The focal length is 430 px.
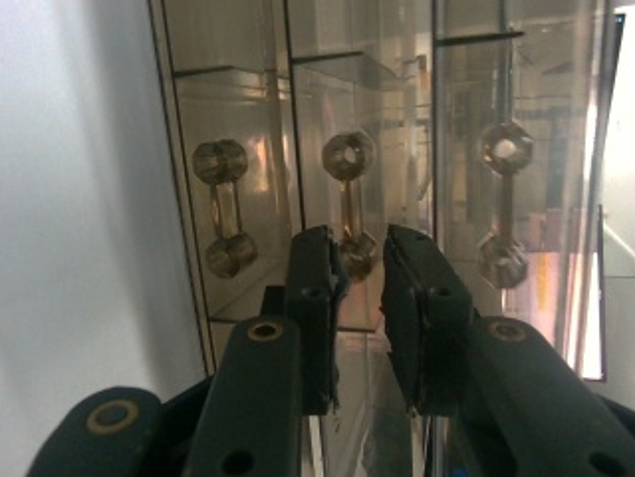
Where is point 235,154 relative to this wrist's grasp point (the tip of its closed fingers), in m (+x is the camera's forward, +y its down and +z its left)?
(-0.011, -0.026, 0.029)

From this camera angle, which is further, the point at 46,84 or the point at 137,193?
the point at 137,193

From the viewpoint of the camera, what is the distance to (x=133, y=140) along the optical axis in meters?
0.108

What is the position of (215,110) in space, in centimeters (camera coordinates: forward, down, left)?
(11.4, -3.4, 2.7)

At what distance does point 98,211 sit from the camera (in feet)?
0.324

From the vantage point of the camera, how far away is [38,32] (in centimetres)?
8.3

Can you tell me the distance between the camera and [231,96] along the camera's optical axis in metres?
0.102

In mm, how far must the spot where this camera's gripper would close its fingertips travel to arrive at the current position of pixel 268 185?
32

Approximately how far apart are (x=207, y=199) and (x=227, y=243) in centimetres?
1.9

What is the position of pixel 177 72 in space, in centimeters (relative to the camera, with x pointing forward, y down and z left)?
(11.3, -4.4, 3.7)

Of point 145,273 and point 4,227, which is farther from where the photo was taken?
point 145,273

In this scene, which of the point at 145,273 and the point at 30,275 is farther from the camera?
the point at 145,273

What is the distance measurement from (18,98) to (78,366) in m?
0.056

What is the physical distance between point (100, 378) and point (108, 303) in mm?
18

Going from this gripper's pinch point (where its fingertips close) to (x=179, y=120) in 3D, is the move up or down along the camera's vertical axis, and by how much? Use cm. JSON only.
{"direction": "up", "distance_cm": 3.8}

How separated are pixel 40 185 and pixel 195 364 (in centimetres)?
6.0

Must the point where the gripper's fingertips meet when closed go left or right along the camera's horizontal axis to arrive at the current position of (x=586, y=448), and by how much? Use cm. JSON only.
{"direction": "right", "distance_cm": 2.1}

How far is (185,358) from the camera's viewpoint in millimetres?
117

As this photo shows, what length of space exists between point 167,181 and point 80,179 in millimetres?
28

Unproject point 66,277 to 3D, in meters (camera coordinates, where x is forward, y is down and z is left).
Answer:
(0.091, 0.008, 0.053)

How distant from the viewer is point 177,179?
12.0cm

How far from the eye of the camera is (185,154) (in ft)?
0.385

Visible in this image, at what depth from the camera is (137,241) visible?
0.110 meters

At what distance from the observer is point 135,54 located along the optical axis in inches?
4.20
